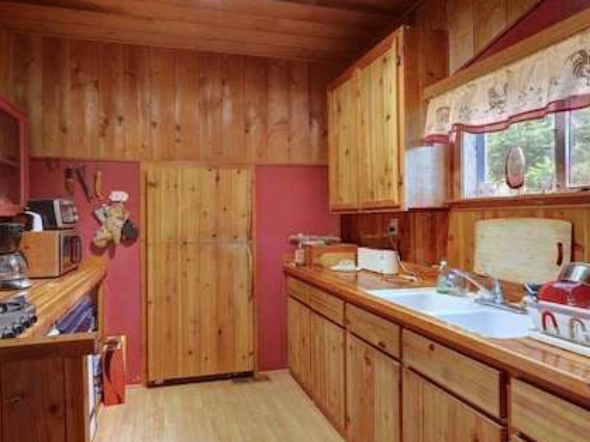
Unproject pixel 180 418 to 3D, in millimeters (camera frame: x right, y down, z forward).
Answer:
(-765, 1311, 2494)

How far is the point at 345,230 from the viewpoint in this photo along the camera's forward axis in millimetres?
3586

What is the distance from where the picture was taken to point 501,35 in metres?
2.07

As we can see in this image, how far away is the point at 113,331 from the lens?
2.88 m

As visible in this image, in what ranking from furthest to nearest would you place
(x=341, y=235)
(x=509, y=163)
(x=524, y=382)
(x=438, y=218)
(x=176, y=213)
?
(x=341, y=235), (x=176, y=213), (x=438, y=218), (x=509, y=163), (x=524, y=382)

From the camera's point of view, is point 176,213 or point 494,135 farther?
point 176,213

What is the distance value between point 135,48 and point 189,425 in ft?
9.06

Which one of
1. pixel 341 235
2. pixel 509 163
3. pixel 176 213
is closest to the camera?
pixel 509 163

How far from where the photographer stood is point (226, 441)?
7.44 feet

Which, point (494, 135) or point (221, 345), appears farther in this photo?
point (221, 345)

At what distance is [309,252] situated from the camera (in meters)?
3.06

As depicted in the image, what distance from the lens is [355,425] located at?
215cm

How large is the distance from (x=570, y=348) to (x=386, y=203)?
133cm

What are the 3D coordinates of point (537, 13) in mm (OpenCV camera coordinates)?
(1073, -938, 1914)

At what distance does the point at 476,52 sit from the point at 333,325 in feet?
5.59

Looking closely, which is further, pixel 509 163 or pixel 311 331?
pixel 311 331

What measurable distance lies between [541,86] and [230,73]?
2.20 m

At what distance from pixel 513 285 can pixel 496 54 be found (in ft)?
3.57

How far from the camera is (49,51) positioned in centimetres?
268

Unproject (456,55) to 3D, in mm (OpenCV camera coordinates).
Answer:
(899, -941, 2350)

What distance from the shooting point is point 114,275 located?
289 centimetres

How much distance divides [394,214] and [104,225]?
217 centimetres

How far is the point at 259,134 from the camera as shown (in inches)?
129
